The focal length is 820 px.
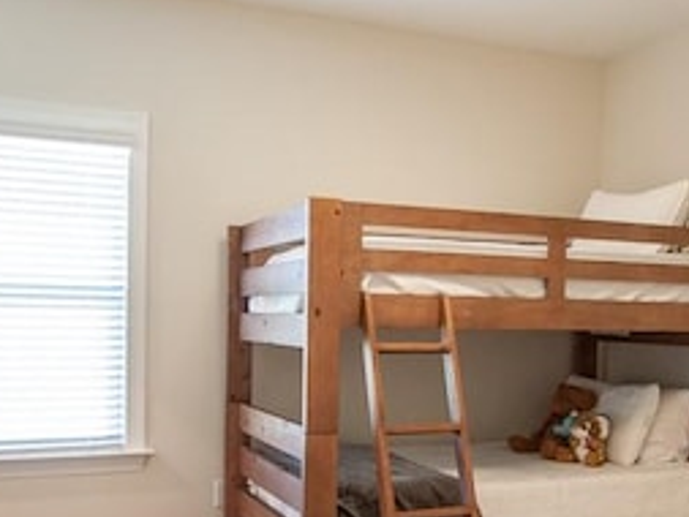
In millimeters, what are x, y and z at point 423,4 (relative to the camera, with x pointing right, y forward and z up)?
(374, 4001, 1179)

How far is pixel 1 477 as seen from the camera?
347 centimetres

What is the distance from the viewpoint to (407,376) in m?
4.15

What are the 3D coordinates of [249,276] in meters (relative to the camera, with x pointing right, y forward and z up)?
(-0.42, 3.67, -0.09)

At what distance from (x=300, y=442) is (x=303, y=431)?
0.18 feet

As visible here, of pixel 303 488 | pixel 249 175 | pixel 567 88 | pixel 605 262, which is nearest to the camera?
pixel 303 488

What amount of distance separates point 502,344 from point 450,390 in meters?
1.44

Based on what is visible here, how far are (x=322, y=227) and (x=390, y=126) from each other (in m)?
1.54

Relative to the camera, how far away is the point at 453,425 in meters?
2.92

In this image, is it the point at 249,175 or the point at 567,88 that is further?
the point at 567,88

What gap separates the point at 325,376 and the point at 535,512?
1.06 meters

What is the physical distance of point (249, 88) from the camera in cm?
402

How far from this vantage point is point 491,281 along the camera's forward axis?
319 cm

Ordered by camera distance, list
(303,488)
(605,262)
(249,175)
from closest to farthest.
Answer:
1. (303,488)
2. (605,262)
3. (249,175)

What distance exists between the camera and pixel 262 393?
3.90 m

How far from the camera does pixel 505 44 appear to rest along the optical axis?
15.0 feet

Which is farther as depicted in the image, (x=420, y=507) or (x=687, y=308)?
(x=687, y=308)

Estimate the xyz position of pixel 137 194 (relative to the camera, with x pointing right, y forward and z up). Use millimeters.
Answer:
(-935, 3769, 276)

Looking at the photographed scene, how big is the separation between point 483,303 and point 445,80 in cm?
171

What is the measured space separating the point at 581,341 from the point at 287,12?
7.64ft

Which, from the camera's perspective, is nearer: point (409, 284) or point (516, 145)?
point (409, 284)

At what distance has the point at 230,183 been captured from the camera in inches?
155

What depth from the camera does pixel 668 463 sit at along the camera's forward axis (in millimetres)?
3559
